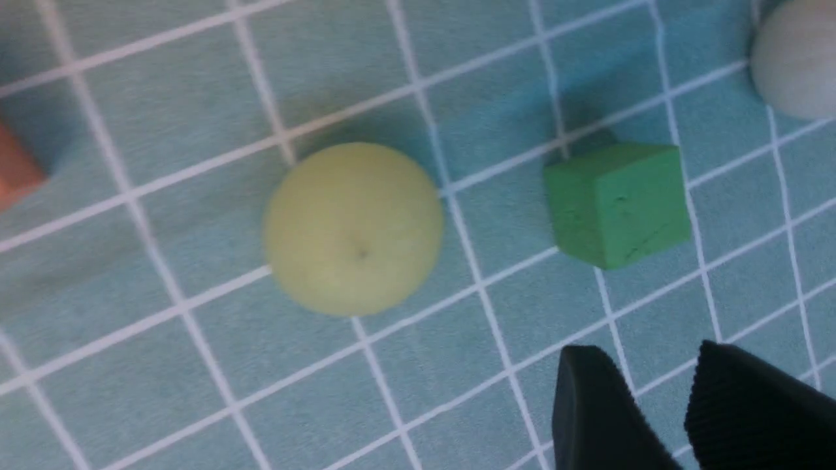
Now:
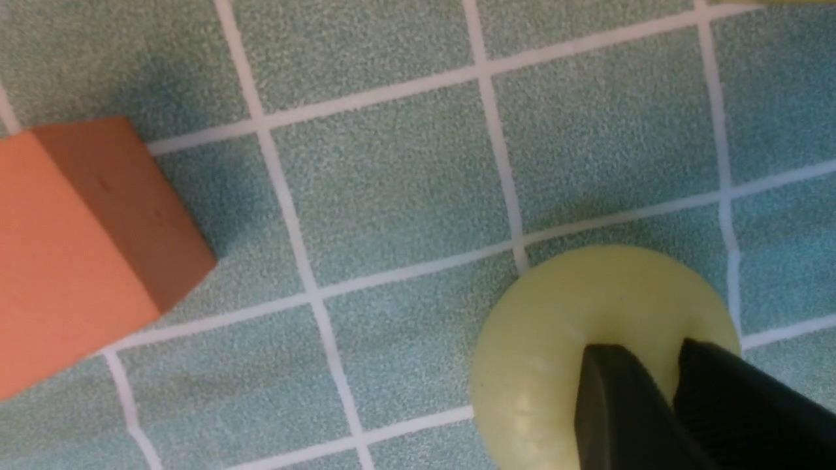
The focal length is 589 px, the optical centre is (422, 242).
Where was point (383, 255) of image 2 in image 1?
[180, 158]
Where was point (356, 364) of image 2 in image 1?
[173, 246]
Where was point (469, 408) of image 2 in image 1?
[266, 267]
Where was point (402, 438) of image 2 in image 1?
[221, 302]
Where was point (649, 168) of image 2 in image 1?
[363, 78]
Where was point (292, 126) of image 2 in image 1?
[97, 68]
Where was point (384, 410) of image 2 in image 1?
[198, 280]
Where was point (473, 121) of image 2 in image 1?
[230, 53]
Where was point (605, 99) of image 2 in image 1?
[323, 32]
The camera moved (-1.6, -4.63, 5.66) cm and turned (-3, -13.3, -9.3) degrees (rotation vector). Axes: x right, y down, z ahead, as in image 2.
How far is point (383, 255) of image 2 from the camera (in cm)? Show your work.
Same point in image 1: (180, 158)
Lens distortion: small
Corrected for the turn = (180, 158) rotated by (3, 13.3, 9.3) degrees = (344, 107)
Shift in y = 107 - 255 = -148 px
Pixels from centre = 107 - 242 = -135 px
Depth = (focal length × move down - pixels from centre × move ahead) / shift = (589 × (-4.63) - (-135) × 5.66) / (-148) = (-2727.07 - (-764.1)) / (-148) = -1962.97 / (-148) = 13.3 cm
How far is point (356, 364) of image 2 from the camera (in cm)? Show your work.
Same point in image 1: (173, 246)
Lens distortion: small
Corrected for the turn = (173, 246) rotated by (3, 13.3, 9.3) degrees = (326, 189)
Shift in y = 189 - 364 = -175 px
Pixels from centre = 189 - 242 = -53 px
Depth = (focal length × move down - pixels from centre × move ahead) / shift = (589 × (-4.63) - (-53) × 5.66) / (-175) = (-2727.07 - (-299.98)) / (-175) = -2427.09 / (-175) = 13.9 cm
